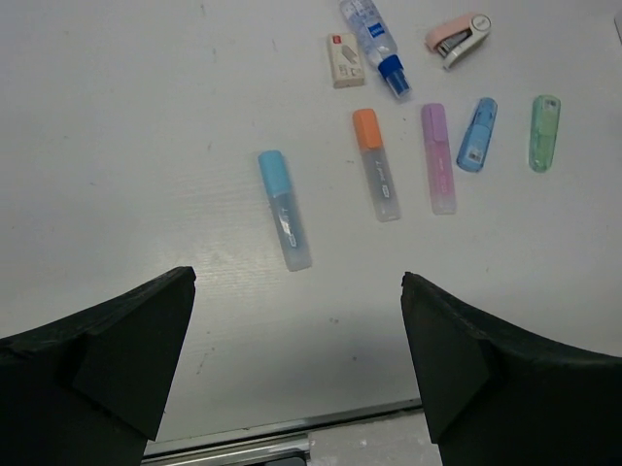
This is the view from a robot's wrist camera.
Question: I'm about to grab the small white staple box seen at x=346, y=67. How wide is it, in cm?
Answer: 3.2

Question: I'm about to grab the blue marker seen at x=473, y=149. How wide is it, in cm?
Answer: 2.4

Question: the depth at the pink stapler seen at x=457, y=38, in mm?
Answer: 405

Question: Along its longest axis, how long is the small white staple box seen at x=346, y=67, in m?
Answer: 0.056

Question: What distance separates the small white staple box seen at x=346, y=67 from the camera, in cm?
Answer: 39.3

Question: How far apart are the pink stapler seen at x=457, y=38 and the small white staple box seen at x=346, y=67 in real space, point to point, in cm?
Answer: 12.6

